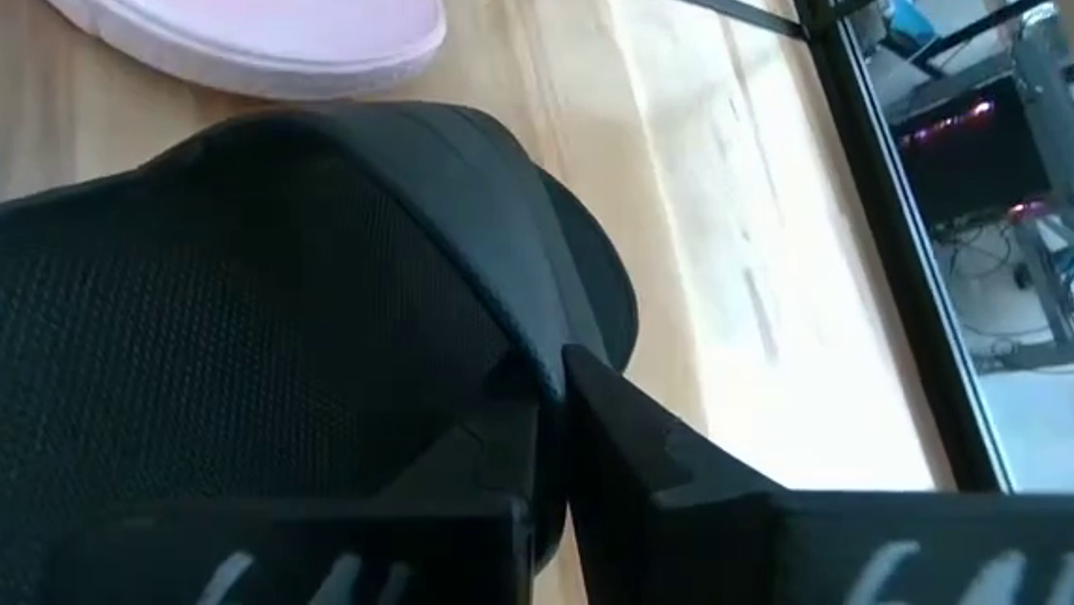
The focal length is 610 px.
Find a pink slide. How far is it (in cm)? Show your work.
Position in the image: (280, 14)
Endpoints: (64, 14), (442, 14)
Size in the image = 442 - 64 = 378 px
True size: about 9.6 cm
Depth = focal length * true size / size in the image = 610 * 9.6 / 378 = 15.5 cm
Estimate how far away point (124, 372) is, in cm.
10.9
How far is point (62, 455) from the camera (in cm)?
10.5
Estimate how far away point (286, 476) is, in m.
0.117
